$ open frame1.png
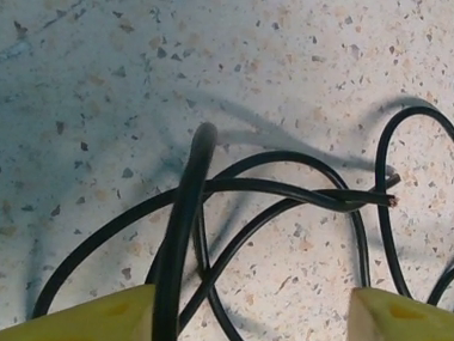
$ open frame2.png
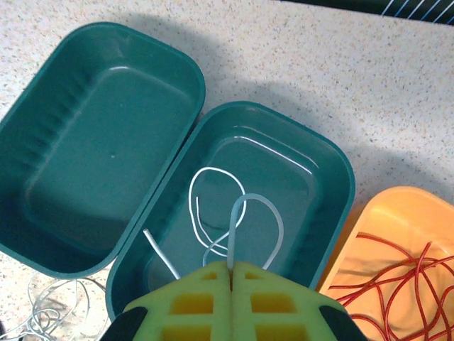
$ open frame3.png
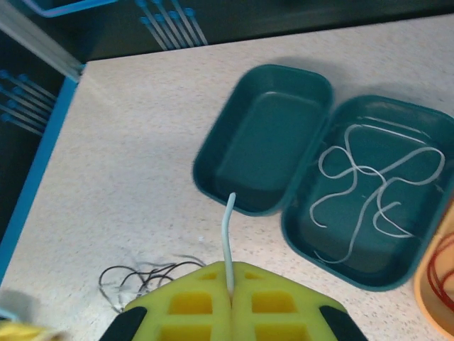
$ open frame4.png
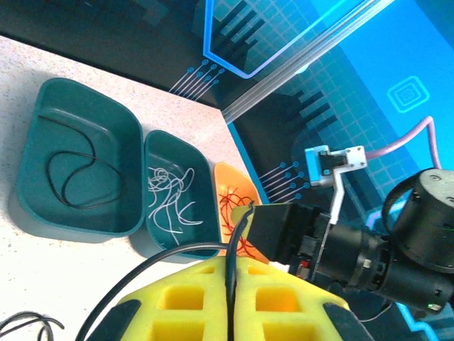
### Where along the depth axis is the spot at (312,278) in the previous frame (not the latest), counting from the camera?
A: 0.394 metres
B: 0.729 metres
A

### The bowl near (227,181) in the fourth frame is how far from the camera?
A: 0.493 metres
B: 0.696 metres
B

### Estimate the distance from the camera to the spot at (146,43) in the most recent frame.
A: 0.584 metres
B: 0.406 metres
A

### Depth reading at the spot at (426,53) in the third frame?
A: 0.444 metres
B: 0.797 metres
A

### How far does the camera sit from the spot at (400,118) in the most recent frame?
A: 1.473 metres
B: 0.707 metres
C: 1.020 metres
B

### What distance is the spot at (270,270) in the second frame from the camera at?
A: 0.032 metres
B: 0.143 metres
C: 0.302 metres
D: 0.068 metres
C

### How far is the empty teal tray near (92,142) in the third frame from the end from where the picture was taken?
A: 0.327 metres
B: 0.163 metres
A

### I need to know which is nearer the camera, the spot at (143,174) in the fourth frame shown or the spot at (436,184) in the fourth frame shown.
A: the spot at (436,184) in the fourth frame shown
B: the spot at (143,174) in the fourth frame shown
A

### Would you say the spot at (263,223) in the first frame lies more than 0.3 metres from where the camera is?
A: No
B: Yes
A

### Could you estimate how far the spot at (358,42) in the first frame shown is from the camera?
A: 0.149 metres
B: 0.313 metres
A

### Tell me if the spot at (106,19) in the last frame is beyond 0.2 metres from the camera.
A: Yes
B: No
A

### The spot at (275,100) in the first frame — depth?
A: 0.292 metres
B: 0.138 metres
B

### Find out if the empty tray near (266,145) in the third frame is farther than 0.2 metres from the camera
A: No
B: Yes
B

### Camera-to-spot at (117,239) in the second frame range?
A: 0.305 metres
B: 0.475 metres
A

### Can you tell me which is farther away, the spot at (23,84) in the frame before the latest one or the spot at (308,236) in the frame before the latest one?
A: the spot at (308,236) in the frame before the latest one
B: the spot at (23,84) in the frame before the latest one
B

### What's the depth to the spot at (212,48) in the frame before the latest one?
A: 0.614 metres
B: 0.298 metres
A

